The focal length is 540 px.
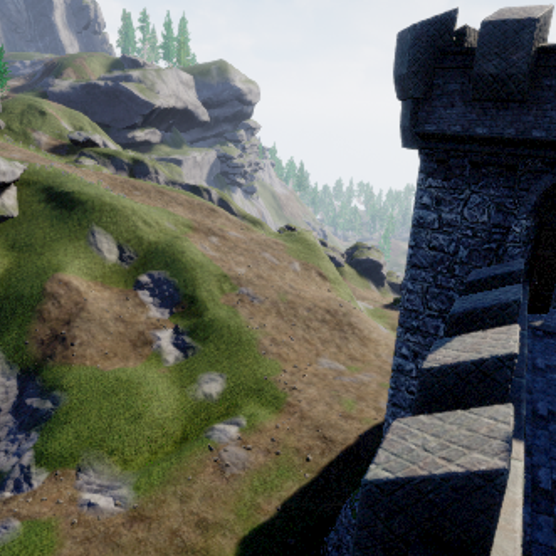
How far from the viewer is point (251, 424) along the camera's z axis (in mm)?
27922

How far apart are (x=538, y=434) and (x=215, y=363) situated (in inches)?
1072

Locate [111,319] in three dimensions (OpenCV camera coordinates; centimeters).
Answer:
(-1155, 313, 3826)

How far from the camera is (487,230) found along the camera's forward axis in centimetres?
1539

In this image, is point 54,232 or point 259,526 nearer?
point 259,526

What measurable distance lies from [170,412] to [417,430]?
26.6 metres

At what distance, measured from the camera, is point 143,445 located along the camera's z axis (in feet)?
89.9

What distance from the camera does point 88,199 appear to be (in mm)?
47386

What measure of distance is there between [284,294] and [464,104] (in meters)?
28.9

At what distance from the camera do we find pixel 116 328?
37731 millimetres

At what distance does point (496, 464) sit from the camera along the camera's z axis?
14.2ft

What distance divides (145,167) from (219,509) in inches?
2130

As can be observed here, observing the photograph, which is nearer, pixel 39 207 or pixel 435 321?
pixel 435 321

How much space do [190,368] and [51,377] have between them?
830 cm

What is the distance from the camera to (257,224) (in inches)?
2776

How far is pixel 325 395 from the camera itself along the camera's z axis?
1210 inches

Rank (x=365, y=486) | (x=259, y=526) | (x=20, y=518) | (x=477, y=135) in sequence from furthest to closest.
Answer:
(x=20, y=518), (x=259, y=526), (x=477, y=135), (x=365, y=486)

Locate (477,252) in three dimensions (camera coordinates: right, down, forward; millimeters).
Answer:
(5905, -681, 15654)

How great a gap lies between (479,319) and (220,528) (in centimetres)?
1583

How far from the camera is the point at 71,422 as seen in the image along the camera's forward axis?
28.8m

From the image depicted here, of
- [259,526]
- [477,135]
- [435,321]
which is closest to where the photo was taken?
[477,135]

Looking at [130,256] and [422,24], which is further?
[130,256]

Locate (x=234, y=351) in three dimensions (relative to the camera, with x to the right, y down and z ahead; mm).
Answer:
(-2817, 5038, 35473)
